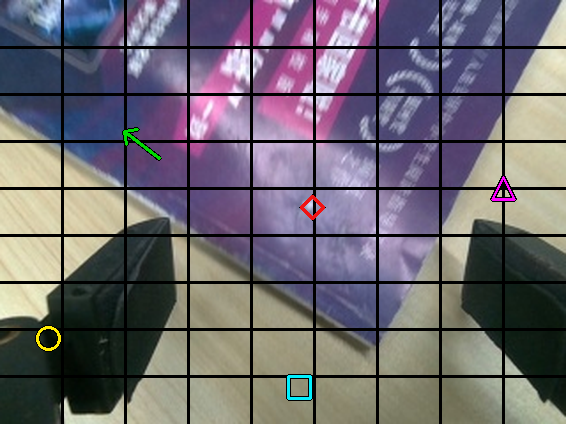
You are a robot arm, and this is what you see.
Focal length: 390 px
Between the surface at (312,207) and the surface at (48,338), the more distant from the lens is the surface at (312,207).
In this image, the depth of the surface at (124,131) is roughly 12.1 cm.
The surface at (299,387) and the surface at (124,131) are 9.3 cm apart.
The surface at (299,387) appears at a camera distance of 10.3 cm.
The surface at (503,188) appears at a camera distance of 11.4 cm.
